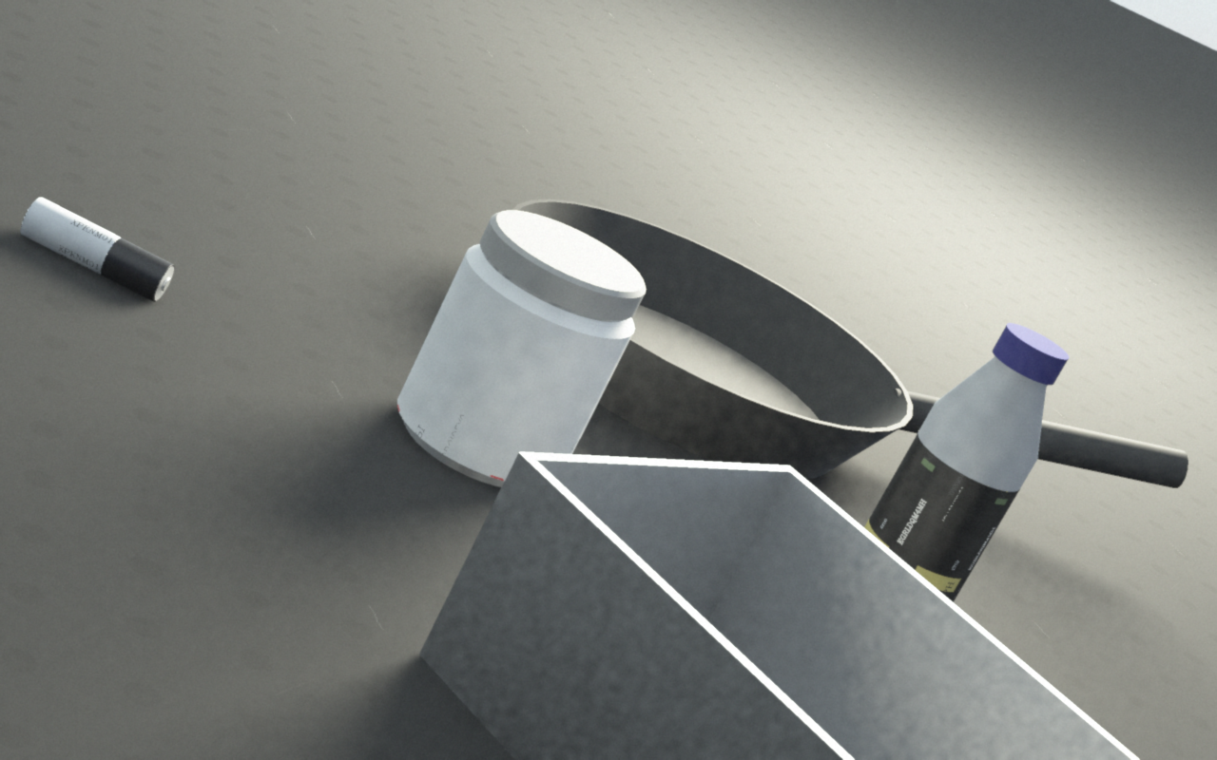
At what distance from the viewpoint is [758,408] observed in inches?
39.60

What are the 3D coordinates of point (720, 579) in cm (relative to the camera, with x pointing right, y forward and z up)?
(4.4, 82.0, -7.9)

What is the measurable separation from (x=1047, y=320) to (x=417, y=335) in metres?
0.810

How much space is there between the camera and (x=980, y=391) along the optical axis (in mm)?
890

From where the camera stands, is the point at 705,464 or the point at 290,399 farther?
the point at 290,399

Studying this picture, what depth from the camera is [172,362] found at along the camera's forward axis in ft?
2.805

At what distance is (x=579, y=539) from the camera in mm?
682

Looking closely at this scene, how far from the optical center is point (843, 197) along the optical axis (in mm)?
1758

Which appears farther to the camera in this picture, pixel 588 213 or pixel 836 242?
pixel 836 242

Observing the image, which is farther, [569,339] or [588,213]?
[588,213]

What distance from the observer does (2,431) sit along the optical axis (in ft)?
2.422

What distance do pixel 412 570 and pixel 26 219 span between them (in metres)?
0.250

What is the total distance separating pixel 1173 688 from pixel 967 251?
0.790 meters

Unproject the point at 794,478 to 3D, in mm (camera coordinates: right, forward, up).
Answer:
(72, 807, -38)

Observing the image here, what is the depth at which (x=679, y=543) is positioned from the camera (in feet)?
2.584

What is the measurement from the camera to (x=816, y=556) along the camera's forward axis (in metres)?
0.798

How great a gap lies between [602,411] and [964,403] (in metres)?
0.209
